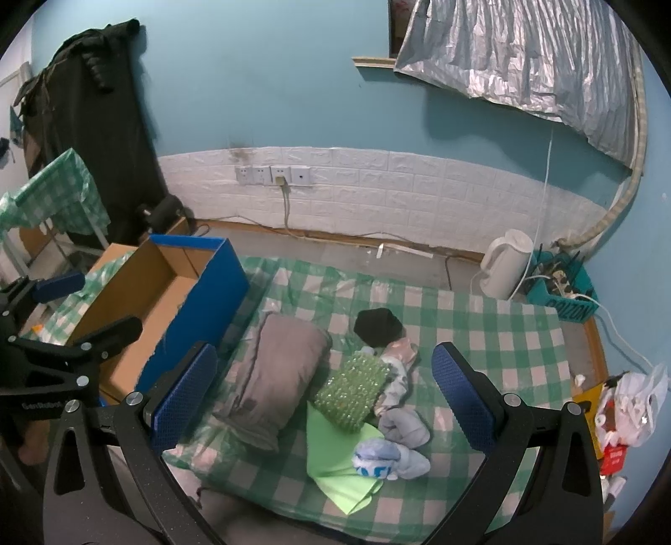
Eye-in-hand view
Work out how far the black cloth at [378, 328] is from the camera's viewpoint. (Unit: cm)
Close to 35.8 cm.

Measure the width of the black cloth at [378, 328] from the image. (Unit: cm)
Approximately 5.9 cm.

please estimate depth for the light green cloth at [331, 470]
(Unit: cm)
Somewhere near 23.8 cm.

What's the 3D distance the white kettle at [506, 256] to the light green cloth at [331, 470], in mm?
Somewhere around 807 mm.

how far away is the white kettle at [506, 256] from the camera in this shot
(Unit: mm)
Around 704 mm.

